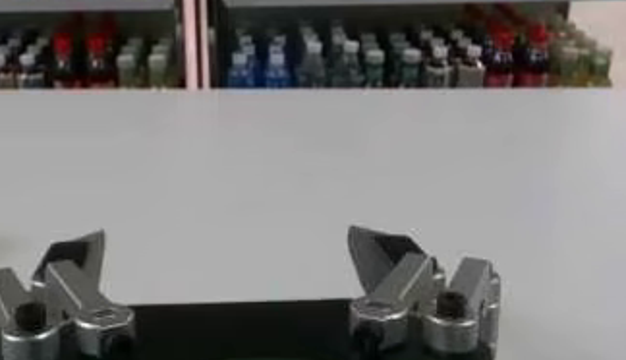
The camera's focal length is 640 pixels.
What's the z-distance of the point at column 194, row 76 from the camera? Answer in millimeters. approx. 1292 millimeters
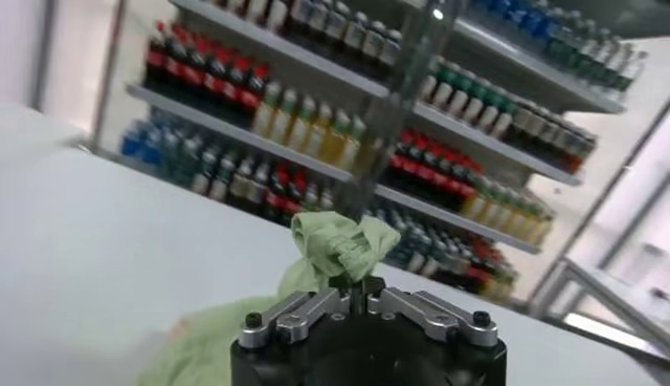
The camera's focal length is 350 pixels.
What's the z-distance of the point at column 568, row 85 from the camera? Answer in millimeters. approx. 1386 millimeters
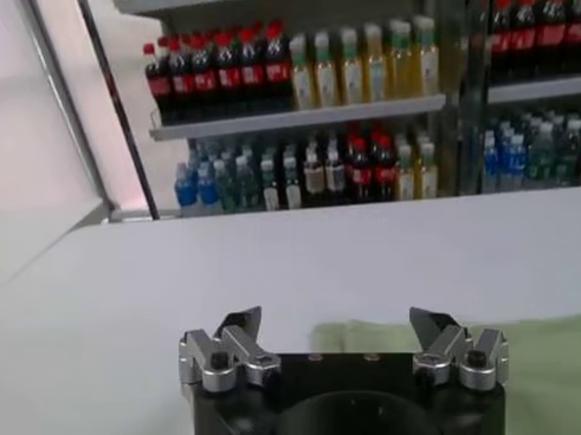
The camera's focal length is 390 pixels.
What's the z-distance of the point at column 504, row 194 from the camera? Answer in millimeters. approx. 388 millimeters
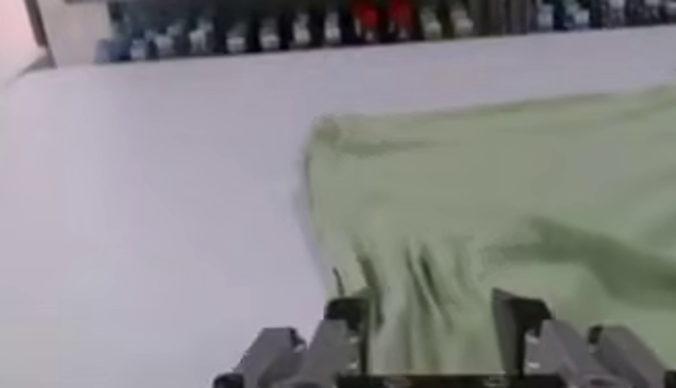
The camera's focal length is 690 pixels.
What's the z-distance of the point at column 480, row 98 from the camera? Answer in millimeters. approx. 551 millimeters
